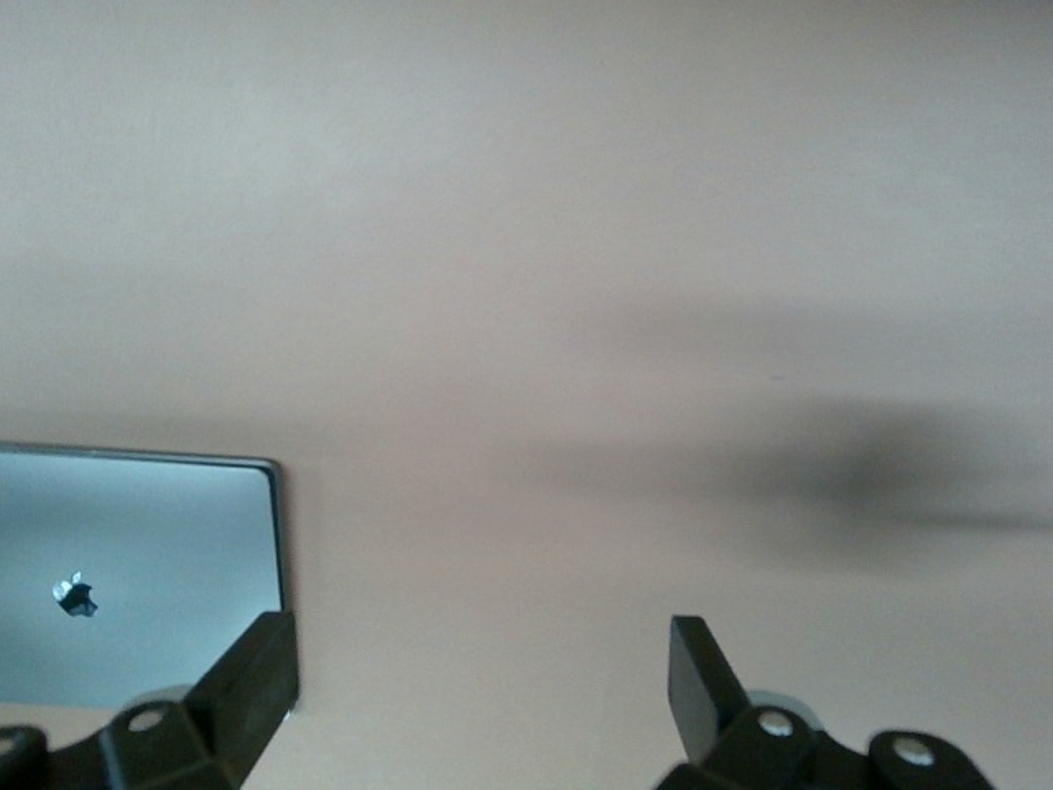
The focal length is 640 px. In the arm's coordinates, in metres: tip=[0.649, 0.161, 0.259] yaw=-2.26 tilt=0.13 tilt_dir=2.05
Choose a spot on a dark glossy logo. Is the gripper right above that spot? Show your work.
Dark glossy logo: at (71, 593)
Spot straight below the gripper: (530, 394)
Gap right in the image ≈ -0.335 m
Gap up in the image ≈ -0.145 m
Image right, in the arm's axes = (cos(yaw), sin(yaw)) = (cos(-2.26), sin(-2.26)) = (-0.636, -0.772)
Image up, in the arm's axes = (-sin(yaw), cos(yaw)) = (0.772, -0.636)
Move = gap right × image right + gap up × image up = -0.335 × (-0.636, -0.772) + (-0.145) × (0.772, -0.636) = (0.101, 0.351) m
New position = tip + move = (0.649, 0.161) + (0.101, 0.351) = (0.750, 0.512) m
Distance to move = √(0.101² + 0.351²) = 0.365 m
Lined up (within 0.02 m)? 0.365 ≥ 0.02, so no
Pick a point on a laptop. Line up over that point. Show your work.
Laptop: at (140, 558)
Spot straight below the gripper: (530, 394)
Gap right in the image ≈ -0.278 m
Gap up in the image ≈ -0.117 m
Image right, in the arm's axes = (cos(yaw), sin(yaw)) = (cos(-2.26), sin(-2.26)) = (-0.636, -0.772)
Image up, in the arm's axes = (-sin(yaw), cos(yaw)) = (0.772, -0.636)
Move = gap right × image right + gap up × image up = -0.278 × (-0.636, -0.772) + (-0.117) × (0.772, -0.636) = (0.086, 0.289) m
New position = tip + move = (0.649, 0.161) + (0.086, 0.289) = (0.735, 0.450) m
Distance to move = √(0.086² + 0.289²) = 0.302 m
Lined up before the move (within 0.02 m)? 0.302 ≥ 0.02, so no
